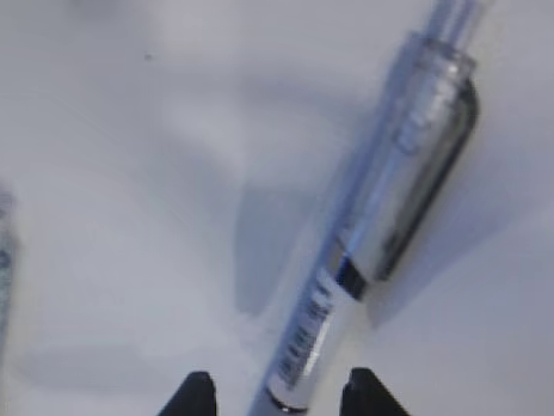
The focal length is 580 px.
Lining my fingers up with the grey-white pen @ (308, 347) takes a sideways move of 0.8 cm right.
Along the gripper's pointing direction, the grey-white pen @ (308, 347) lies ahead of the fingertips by 1.1 cm.
